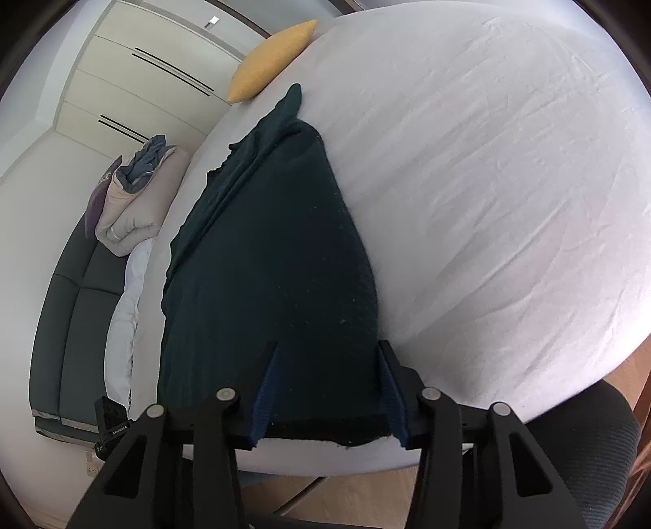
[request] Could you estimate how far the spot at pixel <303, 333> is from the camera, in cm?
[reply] 15.4 centimetres.
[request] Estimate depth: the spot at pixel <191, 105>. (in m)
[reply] Its depth is about 1.692 metres.
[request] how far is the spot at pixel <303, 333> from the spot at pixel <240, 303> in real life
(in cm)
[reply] 10.0 centimetres or so.
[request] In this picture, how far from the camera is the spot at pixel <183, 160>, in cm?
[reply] The camera is 131.0 centimetres from the spot at pixel <183, 160>.
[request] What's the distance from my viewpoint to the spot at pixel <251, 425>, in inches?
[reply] Around 2.5 inches.
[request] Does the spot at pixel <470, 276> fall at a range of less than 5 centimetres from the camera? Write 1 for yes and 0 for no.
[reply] 0
